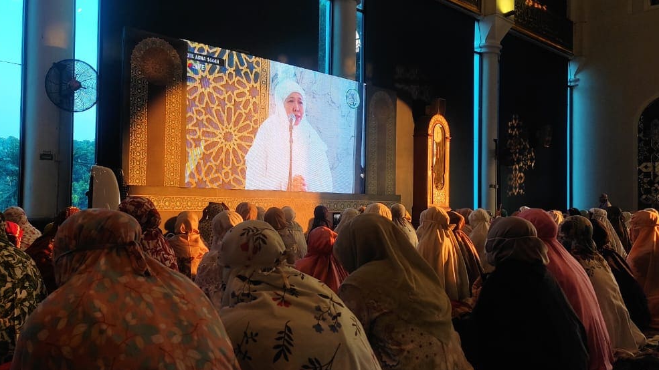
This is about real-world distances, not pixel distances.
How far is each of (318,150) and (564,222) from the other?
378 cm

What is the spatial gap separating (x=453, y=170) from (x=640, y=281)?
534 centimetres

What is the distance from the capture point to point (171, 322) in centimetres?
107

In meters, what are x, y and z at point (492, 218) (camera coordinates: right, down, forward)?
(2.20, 0.45, 8.25)

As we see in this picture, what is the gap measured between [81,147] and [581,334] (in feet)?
14.2

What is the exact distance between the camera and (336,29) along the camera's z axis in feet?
24.8

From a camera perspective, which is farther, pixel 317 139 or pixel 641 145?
pixel 641 145

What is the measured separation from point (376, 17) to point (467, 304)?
544 cm

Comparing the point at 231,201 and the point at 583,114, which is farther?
the point at 583,114

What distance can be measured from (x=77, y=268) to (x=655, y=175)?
1206 cm

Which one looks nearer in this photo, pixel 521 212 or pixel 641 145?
pixel 521 212

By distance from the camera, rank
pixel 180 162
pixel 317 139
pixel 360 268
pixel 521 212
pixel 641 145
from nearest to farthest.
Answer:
pixel 360 268, pixel 521 212, pixel 180 162, pixel 317 139, pixel 641 145

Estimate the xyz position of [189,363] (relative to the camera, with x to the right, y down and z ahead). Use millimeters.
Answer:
(-245, 314, 1052)

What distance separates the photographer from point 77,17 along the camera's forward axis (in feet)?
17.0

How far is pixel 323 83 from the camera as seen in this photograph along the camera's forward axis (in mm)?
6933

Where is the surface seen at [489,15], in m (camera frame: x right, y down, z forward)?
(2.58, -2.76, 9.88)

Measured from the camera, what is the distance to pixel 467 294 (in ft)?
12.9

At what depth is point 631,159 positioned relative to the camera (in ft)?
37.8

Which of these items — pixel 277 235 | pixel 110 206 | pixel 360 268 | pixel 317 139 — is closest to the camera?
pixel 277 235

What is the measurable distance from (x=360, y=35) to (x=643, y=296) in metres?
5.39

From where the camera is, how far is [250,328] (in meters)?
1.35

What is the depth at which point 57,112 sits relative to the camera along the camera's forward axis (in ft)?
16.1

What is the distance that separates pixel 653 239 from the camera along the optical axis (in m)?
4.04
